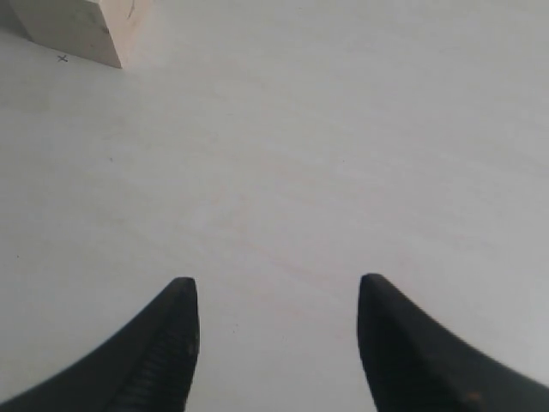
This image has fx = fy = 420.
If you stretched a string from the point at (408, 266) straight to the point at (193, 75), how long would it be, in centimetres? 25.1 cm
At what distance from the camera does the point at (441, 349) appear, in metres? 0.079 m
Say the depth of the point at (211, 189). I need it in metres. 0.352 m
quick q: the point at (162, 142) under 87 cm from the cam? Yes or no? Yes
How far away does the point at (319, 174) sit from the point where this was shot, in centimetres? 36.8 cm
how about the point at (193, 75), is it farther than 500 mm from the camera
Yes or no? No
